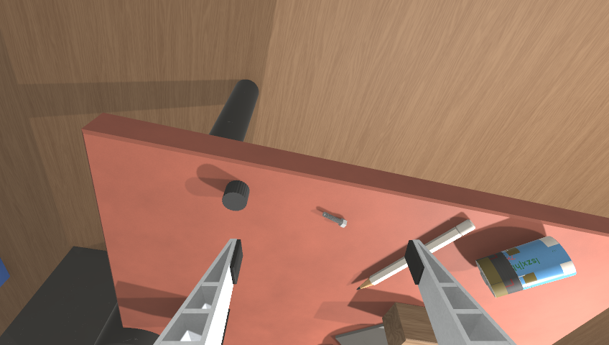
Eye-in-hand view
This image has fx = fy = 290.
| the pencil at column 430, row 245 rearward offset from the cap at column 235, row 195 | 4.4 centimeters |
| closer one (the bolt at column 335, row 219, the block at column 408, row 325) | The bolt |
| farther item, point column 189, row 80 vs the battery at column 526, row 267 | Point column 189, row 80 |
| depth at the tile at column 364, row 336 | 34.6 centimeters |
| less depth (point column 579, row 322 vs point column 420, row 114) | Point column 579, row 322 |
